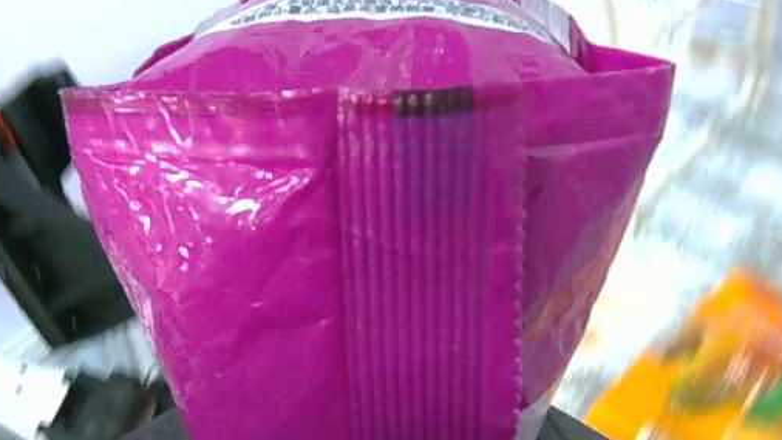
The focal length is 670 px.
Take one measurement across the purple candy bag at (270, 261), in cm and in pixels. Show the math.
Real size ≈ 6.1 cm
Endpoints: (85, 199), (567, 360)
Size in the image = √((567 - 85)² + (360 - 199)²) = 508 px
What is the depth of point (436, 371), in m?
0.071
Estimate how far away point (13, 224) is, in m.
0.283
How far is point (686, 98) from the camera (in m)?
0.679
